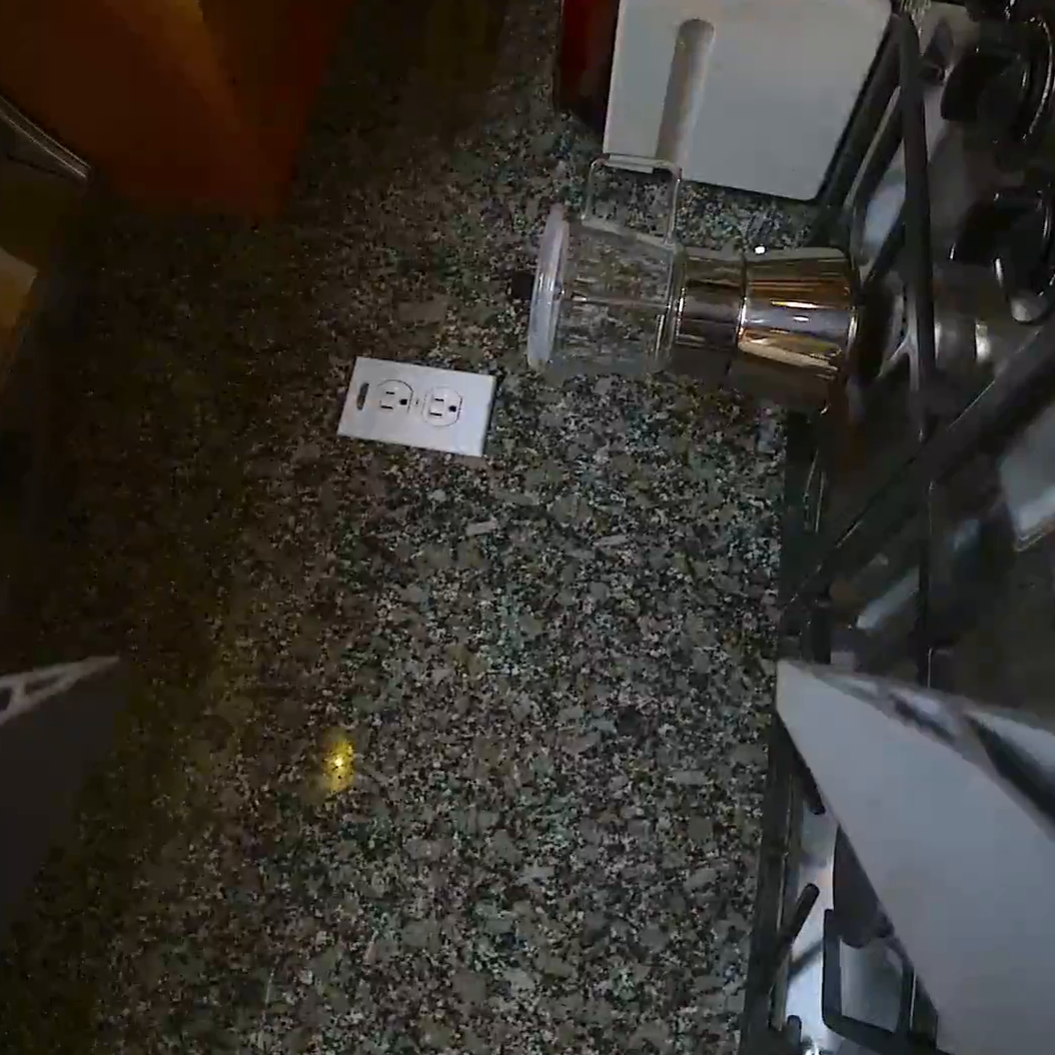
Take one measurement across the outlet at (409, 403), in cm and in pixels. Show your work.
Real span: about 11.3 cm
Opposite edges: (345, 393), (487, 417)
Span in pixels = sqrt((487 - 345)^2 + (417 - 393)^2) = 144 px
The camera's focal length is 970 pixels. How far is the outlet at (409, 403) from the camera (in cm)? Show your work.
Distance = focal length * real span / span in pixels = 970 * 11.3 / 144 = 76.1 cm
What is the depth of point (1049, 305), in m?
0.328
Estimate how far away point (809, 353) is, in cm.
54.6
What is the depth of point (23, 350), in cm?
75.1
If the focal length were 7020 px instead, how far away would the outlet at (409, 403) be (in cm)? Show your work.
Distance = focal length * real span / span in pixels = 7020 * 11.3 / 144 = 550.9 cm
